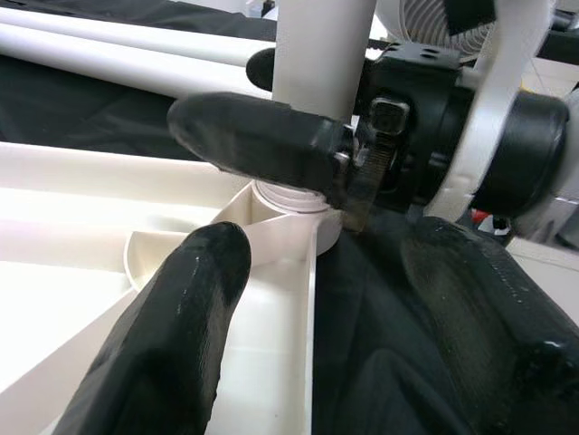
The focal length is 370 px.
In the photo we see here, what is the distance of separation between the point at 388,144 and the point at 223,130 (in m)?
0.055

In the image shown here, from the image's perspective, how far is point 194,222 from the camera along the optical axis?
20.8cm

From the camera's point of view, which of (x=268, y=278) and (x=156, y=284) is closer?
(x=156, y=284)

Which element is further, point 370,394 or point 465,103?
point 370,394

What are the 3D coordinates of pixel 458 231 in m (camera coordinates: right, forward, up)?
(0.037, 0.082, -0.002)

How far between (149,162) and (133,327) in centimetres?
16.1

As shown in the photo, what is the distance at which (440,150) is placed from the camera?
0.117m

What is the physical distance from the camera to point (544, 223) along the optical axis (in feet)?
0.413

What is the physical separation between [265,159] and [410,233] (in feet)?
0.173

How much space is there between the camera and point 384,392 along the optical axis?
0.157 meters

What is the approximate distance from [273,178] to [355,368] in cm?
9.5

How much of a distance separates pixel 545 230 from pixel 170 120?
14.3 cm

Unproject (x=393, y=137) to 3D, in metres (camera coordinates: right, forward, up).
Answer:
(0.032, 0.119, 0.028)

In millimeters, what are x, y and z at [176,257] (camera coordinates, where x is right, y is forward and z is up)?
(-23, 72, -7)

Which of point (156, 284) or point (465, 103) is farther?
point (465, 103)

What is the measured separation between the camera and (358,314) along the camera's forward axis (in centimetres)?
18.4

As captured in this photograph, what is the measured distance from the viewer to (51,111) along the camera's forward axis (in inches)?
11.43

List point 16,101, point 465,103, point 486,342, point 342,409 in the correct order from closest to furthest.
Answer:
point 486,342 → point 465,103 → point 342,409 → point 16,101

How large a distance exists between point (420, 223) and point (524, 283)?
31 millimetres

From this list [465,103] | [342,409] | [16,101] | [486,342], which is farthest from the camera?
[16,101]

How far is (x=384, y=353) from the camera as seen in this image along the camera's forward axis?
16.8 cm

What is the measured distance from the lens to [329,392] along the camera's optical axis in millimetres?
156

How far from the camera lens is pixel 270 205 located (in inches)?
7.21
